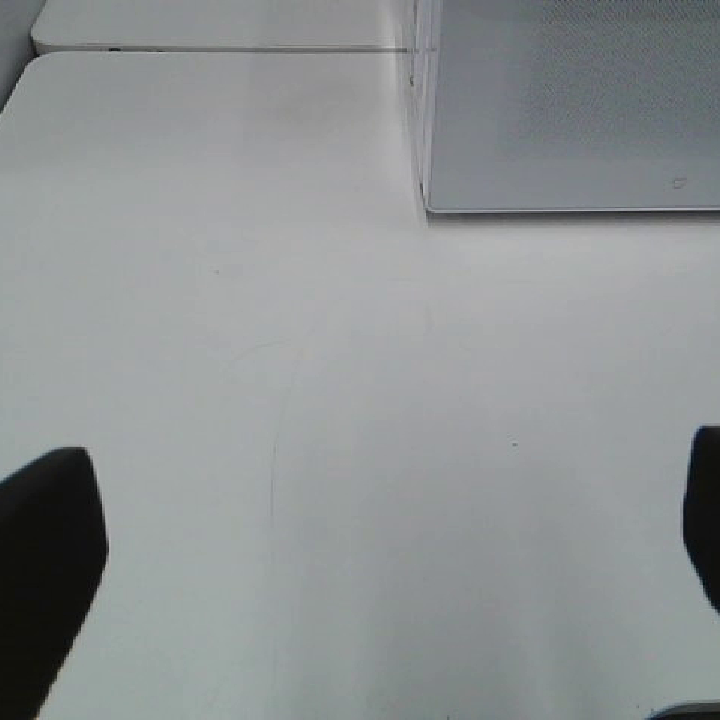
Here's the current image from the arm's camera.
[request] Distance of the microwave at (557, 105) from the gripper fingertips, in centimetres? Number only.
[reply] 40
